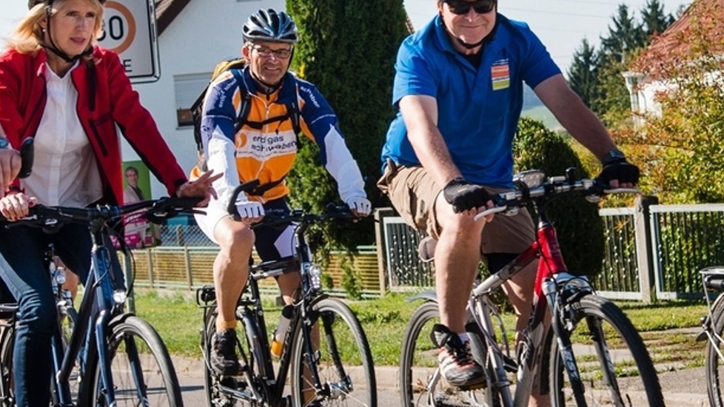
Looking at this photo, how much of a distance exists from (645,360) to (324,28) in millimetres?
32114

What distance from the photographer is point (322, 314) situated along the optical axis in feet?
25.0

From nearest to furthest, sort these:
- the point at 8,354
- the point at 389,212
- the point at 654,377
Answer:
1. the point at 654,377
2. the point at 8,354
3. the point at 389,212

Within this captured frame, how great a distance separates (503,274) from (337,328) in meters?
1.46

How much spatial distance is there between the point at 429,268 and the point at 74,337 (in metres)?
13.8

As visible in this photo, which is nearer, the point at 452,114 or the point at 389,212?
the point at 452,114

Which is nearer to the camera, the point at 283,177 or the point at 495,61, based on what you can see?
the point at 495,61

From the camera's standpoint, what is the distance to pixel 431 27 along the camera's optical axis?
6717 millimetres

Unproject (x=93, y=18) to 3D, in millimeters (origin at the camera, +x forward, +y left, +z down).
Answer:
(6596, 995, -685)

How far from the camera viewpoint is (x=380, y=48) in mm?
37654

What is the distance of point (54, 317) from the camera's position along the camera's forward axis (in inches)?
242

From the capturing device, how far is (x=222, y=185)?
7932 millimetres

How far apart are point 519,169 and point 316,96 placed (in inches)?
298

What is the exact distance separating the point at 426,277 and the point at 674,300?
5293mm

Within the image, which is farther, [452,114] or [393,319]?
[393,319]

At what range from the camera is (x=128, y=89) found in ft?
22.2

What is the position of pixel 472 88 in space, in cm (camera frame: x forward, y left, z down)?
(670, -41, -43)

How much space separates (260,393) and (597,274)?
10306 mm

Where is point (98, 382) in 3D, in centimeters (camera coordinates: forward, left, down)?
(589, 87, 60)

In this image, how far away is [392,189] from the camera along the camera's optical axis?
7256 millimetres

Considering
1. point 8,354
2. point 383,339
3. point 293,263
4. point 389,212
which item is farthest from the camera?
point 389,212

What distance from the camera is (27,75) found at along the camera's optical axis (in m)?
6.62

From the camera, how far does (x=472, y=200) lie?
5.74 metres
